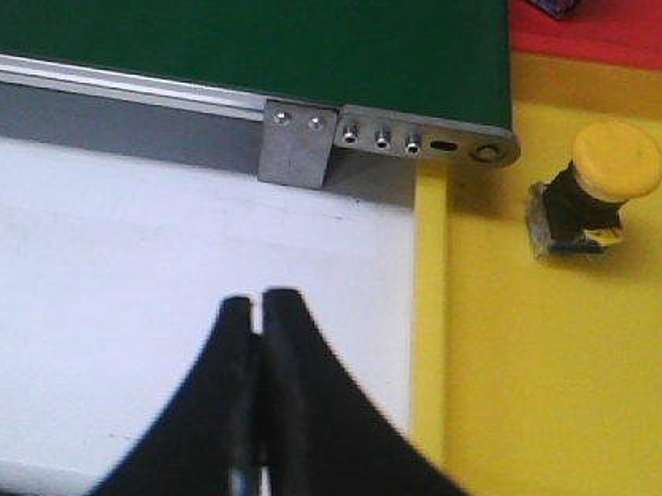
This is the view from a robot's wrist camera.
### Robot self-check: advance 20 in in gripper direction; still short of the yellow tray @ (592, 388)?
nope

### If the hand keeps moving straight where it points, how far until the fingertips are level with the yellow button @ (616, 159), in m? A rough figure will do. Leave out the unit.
0.21

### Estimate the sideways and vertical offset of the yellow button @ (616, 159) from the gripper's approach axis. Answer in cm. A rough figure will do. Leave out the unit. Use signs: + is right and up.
15, -5

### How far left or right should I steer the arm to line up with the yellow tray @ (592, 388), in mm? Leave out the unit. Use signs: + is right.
146

